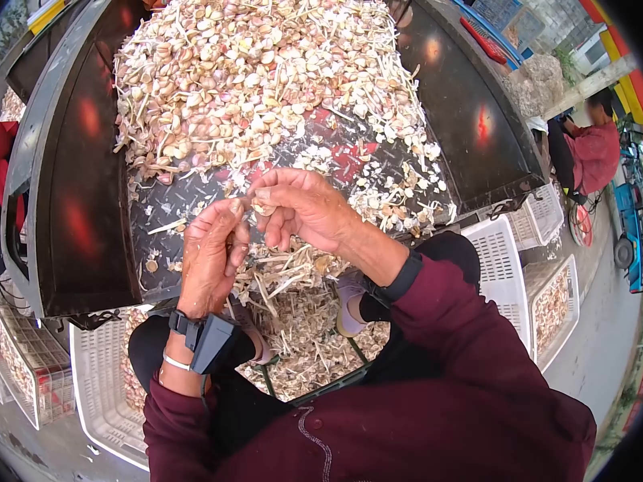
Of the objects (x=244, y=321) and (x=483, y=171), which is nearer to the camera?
(x=483, y=171)

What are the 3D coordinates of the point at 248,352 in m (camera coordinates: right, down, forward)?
(-0.182, 0.288, 0.569)

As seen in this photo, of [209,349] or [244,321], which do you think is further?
[244,321]

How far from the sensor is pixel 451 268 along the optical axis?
28.5cm

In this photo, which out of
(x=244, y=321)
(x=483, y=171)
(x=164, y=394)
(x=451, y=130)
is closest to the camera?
(x=164, y=394)

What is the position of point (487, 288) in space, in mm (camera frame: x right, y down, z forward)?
(609, 173, 742)

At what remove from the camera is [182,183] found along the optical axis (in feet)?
1.279

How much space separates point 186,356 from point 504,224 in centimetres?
85.3

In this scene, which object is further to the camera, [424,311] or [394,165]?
[394,165]

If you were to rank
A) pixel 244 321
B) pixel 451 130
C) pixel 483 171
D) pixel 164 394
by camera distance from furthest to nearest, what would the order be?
pixel 244 321
pixel 451 130
pixel 483 171
pixel 164 394

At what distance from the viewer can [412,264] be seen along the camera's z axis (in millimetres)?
272

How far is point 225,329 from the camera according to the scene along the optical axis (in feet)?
0.732

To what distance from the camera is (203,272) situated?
9.45 inches

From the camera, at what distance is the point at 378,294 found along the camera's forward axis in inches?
12.70

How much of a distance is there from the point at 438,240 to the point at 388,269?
0.139 metres

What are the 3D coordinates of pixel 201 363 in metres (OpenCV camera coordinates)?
(-0.120, 0.126, 0.210)

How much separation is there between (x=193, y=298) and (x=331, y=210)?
0.582 ft

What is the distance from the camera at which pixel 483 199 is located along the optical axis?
0.405 metres

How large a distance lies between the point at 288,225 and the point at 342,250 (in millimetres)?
69

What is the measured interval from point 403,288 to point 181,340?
0.872ft

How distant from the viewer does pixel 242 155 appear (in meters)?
0.405

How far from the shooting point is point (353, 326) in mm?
664

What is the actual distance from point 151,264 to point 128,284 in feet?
0.189
